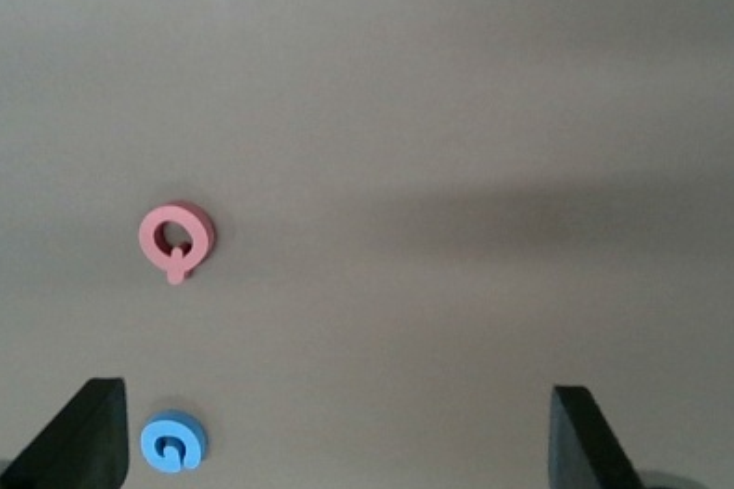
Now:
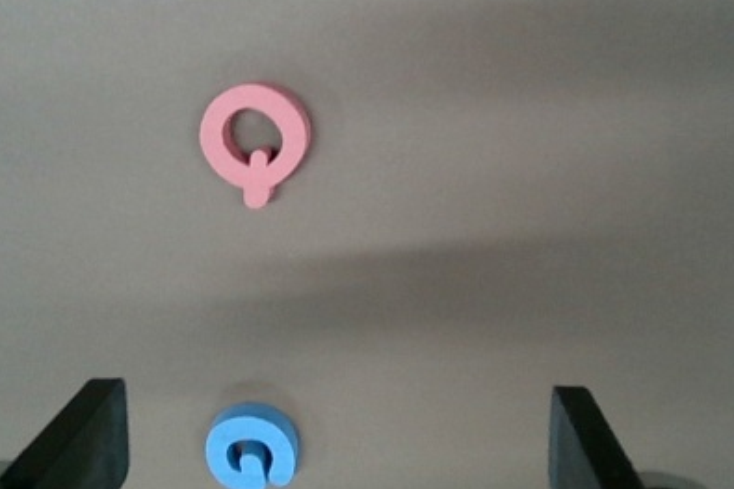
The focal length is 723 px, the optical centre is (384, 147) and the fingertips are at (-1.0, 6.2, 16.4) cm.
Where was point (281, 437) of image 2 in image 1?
[191, 435]
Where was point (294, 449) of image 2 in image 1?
[201, 443]
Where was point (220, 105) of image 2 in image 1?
[151, 217]
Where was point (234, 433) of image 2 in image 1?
[159, 431]
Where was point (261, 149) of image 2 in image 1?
[179, 246]
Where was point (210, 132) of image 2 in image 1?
[145, 234]
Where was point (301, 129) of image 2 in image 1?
[206, 236]
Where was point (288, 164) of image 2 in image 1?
[197, 257]
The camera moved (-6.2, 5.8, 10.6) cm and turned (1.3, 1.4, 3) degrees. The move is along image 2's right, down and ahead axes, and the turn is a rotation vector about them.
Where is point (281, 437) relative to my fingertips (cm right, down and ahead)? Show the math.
In image 1: (191, 435)
Lens distortion: small
Without the rotation = (191, 435) rotated by (-1.3, -1.4, -3) degrees = (186, 467)
Shift in x = 186 - 281 = -95 px
Pixels from centre = 186 - 384 = -198 px
Depth = (focal length * move right - pixels from centre * move ahead) / shift = (723 * (-6.2) - (-198) * 10.6) / (-95) = (-4482.6 - (-2098.8)) / (-95) = -2383.8 / (-95) = 25.1 cm
Right of the camera = (x - centre x) * depth / focal length = (281 - 384) * 25.1 / 723 = -3.6 cm
Down from the camera = (y - centre y) * depth / focal length = (437 - 147) * 25.1 / 723 = 10.1 cm
Offset = (right, down, depth) - fingertips = (-3.6, 10.1, 25.1) - (-1.0, 6.2, 16.4) = (-2.6, 3.9, 8.7) cm
Would the fingertips close on that exact spot? no
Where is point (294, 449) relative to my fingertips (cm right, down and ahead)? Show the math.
In image 1: (201, 443)
Lens distortion: small
Without the rotation = (201, 443) rotated by (-1.3, -1.4, -3) degrees = (197, 474)
Shift in x = 197 - 294 = -97 px
Pixels from centre = 197 - 384 = -187 px
Depth = (focal length * move right - pixels from centre * move ahead) / shift = (723 * (-6.2) - (-187) * 10.6) / (-97) = (-4482.6 - (-1982.2)) / (-97) = -2500.4 / (-97) = 25.8 cm
Right of the camera = (x - centre x) * depth / focal length = (294 - 384) * 25.8 / 723 = -3.2 cm
Down from the camera = (y - centre y) * depth / focal length = (449 - 147) * 25.8 / 723 = 10.8 cm
Offset = (right, down, depth) - fingertips = (-3.2, 10.8, 25.8) - (-1.0, 6.2, 16.4) = (-2.2, 4.6, 9.4) cm
Would the fingertips close on that exact spot? no
